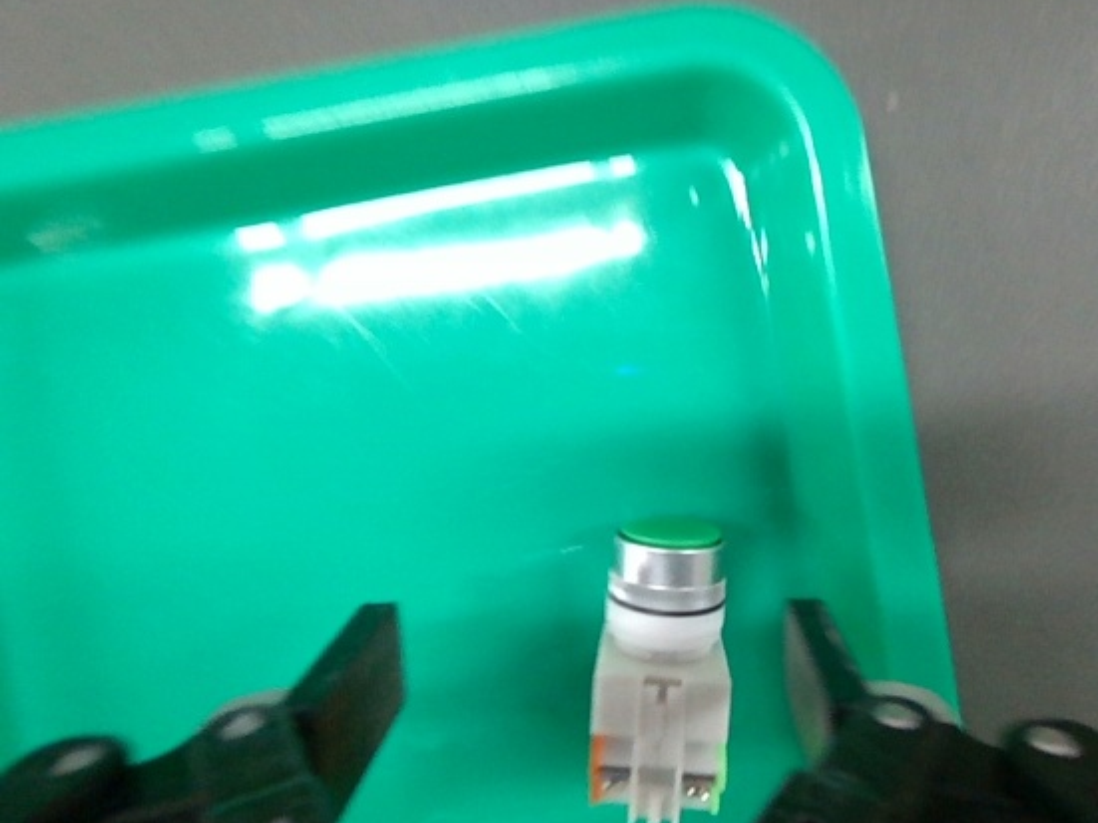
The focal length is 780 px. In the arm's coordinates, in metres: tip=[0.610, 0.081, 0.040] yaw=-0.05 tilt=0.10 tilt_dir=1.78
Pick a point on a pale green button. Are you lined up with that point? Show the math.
Pale green button: at (664, 670)
Going straight down, the gripper lands at: (600, 639)
Error right in the image ≈ 0.015 m
Error up in the image ≈ -0.005 m
Image right, in the arm's axes = (cos(yaw), sin(yaw)) = (cos(-0.05), sin(-0.05)) = (0.999, -0.050)
Image up, in the arm's axes = (-sin(yaw), cos(yaw)) = (0.050, 0.999)
Move = error right × image right + error up × image up = 0.015 × (0.999, -0.050) + (-0.005) × (0.050, 0.999) = (0.015, -0.006) m
New position = tip + move = (0.610, 0.081) + (0.015, -0.006) = (0.625, 0.075) m
Distance to move = √(0.015² + (-0.006)²) = 0.016 m
Lined up (within 0.02 m)? 0.016 < 0.02, so yes
